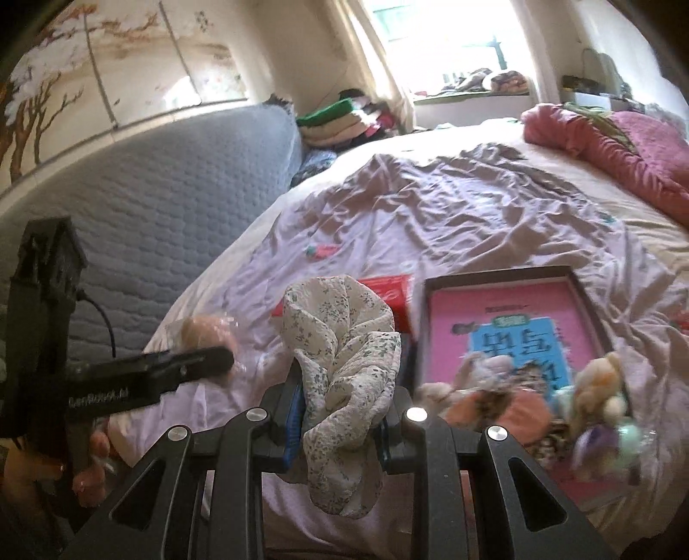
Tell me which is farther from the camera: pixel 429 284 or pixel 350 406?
pixel 429 284

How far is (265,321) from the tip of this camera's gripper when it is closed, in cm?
34.7

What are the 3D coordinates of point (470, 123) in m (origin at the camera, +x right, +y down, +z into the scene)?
(1.369, -1.796, 2.110)

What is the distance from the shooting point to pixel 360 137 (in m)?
1.638

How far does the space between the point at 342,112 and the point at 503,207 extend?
158.0 cm

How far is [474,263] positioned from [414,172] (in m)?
0.495

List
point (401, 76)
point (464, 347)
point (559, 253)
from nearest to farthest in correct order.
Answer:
point (464, 347)
point (559, 253)
point (401, 76)

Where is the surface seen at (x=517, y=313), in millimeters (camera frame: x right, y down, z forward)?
(222, 23, 277)

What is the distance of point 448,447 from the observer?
0.061 meters

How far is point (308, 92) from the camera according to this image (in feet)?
7.047

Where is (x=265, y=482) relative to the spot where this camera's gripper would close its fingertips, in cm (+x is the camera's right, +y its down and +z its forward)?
(-7.9, 16.1, 9.3)

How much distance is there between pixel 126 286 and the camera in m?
0.520

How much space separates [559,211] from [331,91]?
2628 mm

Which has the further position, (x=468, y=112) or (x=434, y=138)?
(x=468, y=112)

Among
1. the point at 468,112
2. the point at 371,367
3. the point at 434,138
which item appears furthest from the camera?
the point at 468,112

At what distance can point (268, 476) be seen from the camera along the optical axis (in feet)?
0.748

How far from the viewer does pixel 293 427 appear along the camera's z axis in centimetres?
7.7

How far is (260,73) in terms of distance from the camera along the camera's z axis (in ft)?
5.275

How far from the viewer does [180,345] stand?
0.169m

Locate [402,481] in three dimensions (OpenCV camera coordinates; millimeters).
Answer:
(57, 168, 192)

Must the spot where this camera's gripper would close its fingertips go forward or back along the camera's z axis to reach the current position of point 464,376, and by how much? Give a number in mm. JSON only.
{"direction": "forward", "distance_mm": 85}

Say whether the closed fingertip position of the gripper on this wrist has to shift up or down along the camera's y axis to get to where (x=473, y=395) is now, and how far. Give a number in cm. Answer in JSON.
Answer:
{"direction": "down", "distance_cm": 4.0}

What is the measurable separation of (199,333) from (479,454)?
0.579 ft

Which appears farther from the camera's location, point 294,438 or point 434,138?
point 434,138

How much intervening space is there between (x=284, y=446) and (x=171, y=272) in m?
0.762

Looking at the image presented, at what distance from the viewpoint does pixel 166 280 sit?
637 mm

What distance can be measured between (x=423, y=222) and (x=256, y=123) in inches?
48.06
